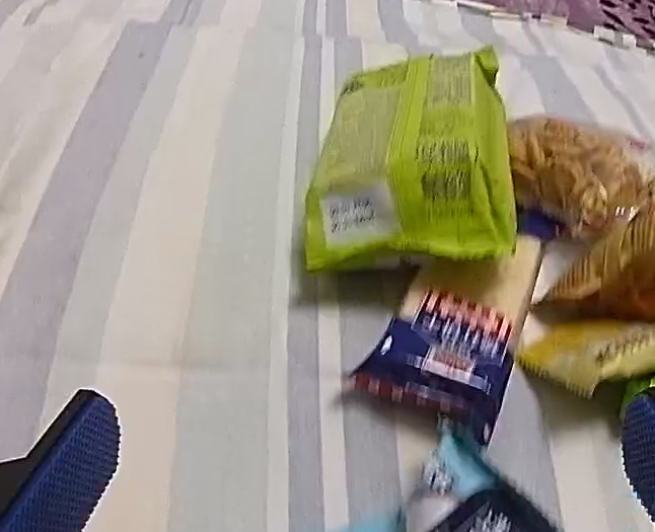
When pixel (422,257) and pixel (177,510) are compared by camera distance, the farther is pixel (422,257).
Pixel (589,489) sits 20.8 cm from the camera.
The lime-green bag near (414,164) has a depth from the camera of 22.7 cm.
